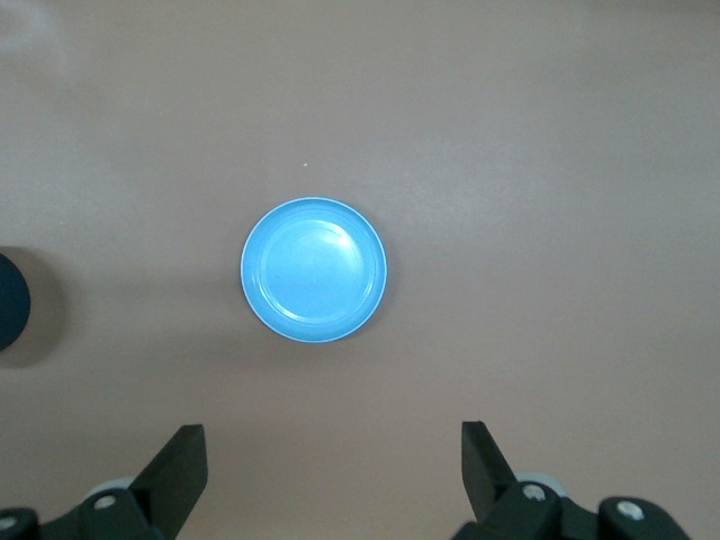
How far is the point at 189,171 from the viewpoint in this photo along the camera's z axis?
23.53 inches

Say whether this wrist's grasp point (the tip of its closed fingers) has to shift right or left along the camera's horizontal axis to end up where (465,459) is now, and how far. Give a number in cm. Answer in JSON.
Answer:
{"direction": "right", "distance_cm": 4.5}

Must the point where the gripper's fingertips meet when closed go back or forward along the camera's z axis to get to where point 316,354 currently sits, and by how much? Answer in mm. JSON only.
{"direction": "forward", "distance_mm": 456}

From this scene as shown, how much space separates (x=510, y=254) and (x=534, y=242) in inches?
1.52

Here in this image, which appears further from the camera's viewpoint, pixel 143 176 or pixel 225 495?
pixel 225 495

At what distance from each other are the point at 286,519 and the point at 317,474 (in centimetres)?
8.5

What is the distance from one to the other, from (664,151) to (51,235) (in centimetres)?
86.2

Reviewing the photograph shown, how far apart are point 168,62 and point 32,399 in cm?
51.9

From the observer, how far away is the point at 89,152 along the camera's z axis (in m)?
0.595

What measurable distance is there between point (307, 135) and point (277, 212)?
0.372 feet

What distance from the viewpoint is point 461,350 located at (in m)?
0.619

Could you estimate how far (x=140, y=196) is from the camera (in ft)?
1.970

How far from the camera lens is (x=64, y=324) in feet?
2.021

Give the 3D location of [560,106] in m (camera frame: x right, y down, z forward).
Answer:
(0.271, -0.226, 0.591)

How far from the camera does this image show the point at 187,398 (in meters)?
0.625

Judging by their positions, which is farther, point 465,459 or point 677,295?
point 677,295

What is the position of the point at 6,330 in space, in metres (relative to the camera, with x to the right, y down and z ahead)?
(-0.480, 0.079, 0.580)

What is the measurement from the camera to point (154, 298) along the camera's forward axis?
2.010ft

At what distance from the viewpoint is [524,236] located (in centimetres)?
60.6

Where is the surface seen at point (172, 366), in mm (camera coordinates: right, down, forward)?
(-272, 135, 621)

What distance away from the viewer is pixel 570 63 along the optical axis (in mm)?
586

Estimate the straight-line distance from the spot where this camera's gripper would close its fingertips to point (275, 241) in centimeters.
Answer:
45.8

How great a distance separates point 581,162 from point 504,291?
0.207 metres

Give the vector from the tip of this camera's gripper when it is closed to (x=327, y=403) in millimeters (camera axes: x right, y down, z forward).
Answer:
(-39, 129, 462)
